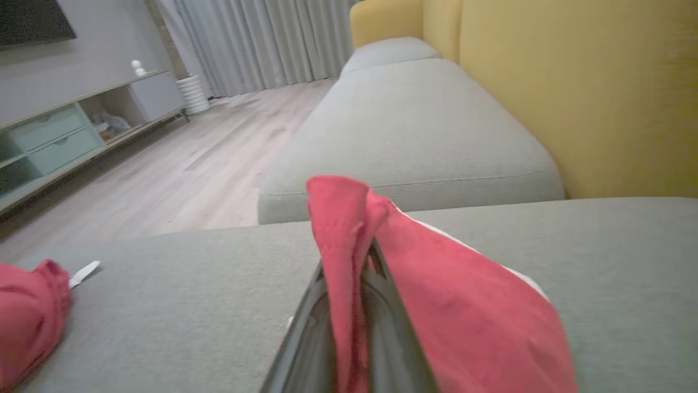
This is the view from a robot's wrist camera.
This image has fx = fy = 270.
depth reading for the spot at pixel (257,13) = 2.91 m
depth reading for the spot at pixel (571,120) = 0.46 m
depth reading for the spot at pixel (550,78) = 0.51 m
depth reading for the spot at pixel (95,220) = 1.32 m
depth reading for the spot at pixel (59,202) = 1.63 m
depth reading for the spot at pixel (120,165) = 1.97 m
the spot at pixel (272,314) distance to camera = 0.23 m
